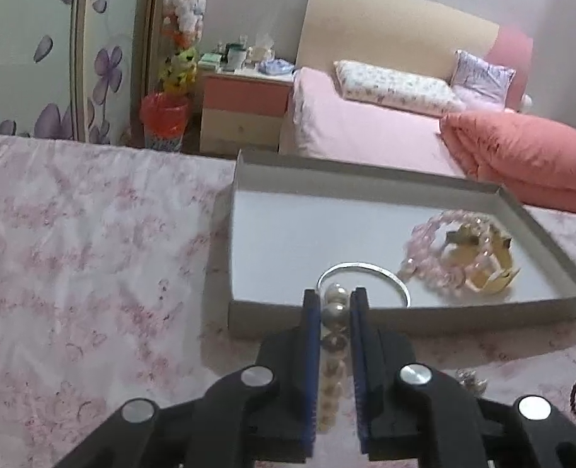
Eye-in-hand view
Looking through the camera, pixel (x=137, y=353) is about 21.8 centimetres away.
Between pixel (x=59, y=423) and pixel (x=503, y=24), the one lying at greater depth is pixel (x=503, y=24).
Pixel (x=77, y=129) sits 137.2 centimetres from the camera.
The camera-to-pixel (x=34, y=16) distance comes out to 86.1 centimetres.
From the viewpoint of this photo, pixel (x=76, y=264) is 26.5 centimetres away.
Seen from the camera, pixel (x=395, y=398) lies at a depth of 7.5 centimetres.
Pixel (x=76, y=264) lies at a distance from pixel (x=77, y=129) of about 138.3 centimetres.
